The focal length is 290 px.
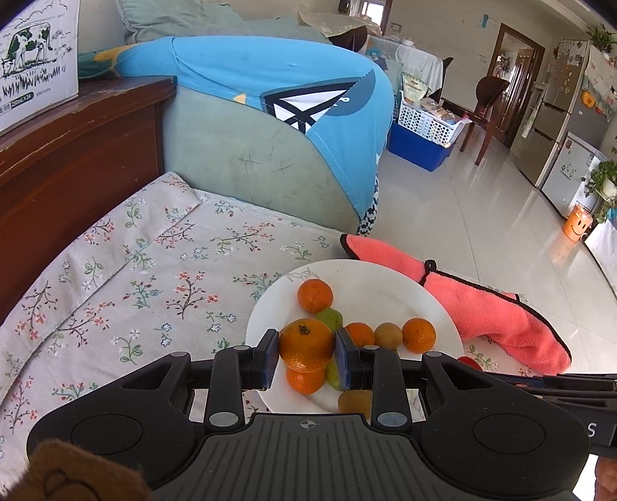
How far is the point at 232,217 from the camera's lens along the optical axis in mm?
379

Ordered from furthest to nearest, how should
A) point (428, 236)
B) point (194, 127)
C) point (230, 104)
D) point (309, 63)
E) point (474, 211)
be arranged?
point (474, 211) → point (428, 236) → point (194, 127) → point (230, 104) → point (309, 63)

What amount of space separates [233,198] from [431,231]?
0.921 metres

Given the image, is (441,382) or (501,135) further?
(501,135)

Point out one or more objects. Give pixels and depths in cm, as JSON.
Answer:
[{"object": "white plate", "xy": [370, 285], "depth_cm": 30.7}, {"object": "floral cloth", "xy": [154, 278], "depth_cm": 27.8}, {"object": "dark wooden cabinet", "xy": [77, 154], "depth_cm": 21.5}, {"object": "orange tangerine", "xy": [307, 344], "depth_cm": 13.9}]

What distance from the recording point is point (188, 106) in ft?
1.090

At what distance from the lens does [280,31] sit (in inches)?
35.77

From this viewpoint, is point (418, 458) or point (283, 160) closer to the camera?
point (418, 458)

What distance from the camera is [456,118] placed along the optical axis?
4.443 ft

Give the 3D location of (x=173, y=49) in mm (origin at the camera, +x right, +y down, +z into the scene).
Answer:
(-187, -299, 281)

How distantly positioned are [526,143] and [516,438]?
3.734 meters

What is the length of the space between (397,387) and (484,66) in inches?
196.08

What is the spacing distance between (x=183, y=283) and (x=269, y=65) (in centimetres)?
27.0

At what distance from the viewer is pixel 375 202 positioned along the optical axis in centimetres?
48.2

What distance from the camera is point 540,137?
210.5cm

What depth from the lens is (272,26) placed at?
0.869 meters

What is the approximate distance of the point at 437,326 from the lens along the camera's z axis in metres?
0.273

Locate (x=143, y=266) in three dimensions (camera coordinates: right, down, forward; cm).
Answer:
(-18.8, -0.1, 28.9)
